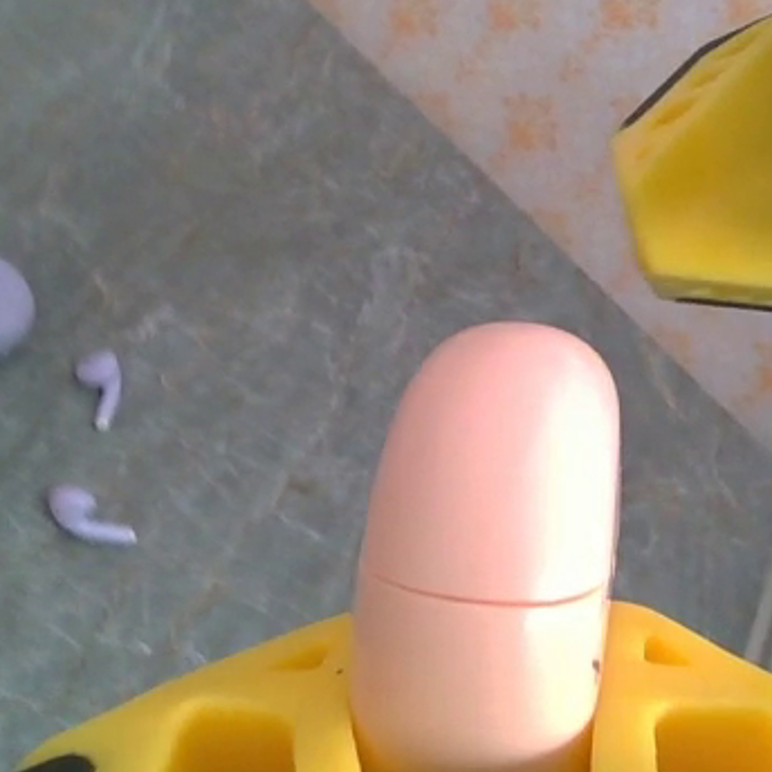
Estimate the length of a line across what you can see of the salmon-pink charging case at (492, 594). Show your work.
Actual size ≈ 1.9 cm
Edges: (356, 578), (606, 608)
Apparent size = √((606 − 356)² + (608 − 578)²) = 252 px
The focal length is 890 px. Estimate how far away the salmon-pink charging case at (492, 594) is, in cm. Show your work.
Depth = focal length × actual size / apparent size = 890 × 1.9 / 252 = 6.7 cm
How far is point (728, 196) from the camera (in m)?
0.148
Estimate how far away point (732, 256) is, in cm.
14.7
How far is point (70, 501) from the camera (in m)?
0.311
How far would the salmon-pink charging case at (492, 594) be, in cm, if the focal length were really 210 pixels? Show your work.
Depth = focal length × actual size / apparent size = 210 × 1.9 / 252 = 1.6 cm
